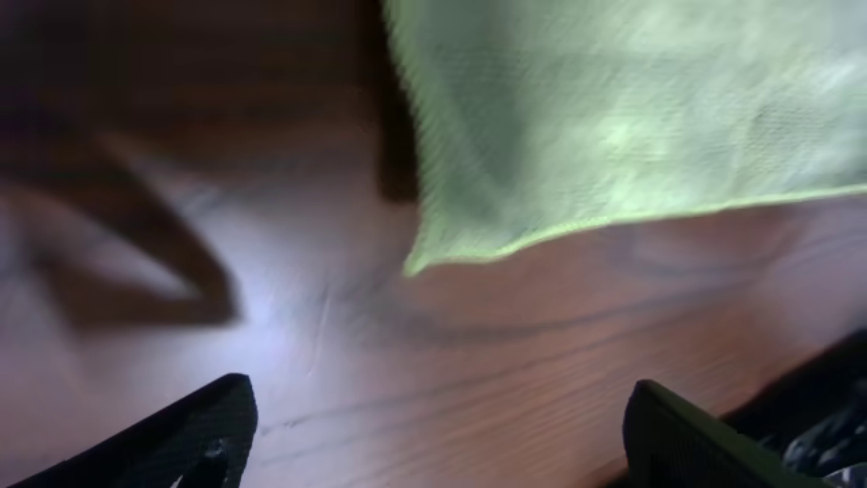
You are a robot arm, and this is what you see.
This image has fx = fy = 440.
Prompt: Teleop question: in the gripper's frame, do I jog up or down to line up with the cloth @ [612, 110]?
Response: Up.

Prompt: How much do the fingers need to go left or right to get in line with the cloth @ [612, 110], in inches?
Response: Right 2.1 inches.

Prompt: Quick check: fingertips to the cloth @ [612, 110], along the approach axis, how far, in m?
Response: 0.064 meters.

